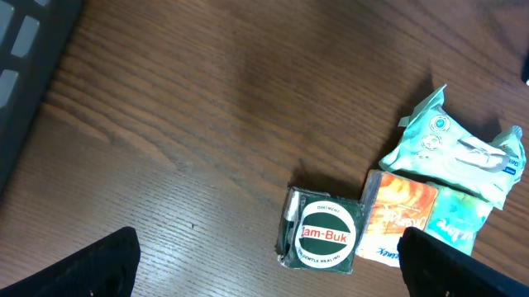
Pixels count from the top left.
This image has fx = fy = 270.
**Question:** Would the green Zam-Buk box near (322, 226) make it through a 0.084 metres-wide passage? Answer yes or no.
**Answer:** yes

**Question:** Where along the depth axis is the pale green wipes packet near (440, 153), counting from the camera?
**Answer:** 0.212 metres

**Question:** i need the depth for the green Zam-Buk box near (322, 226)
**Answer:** 0.214 metres

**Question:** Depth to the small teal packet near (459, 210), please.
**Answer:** 0.219 metres

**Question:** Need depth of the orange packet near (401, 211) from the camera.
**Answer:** 0.220 metres

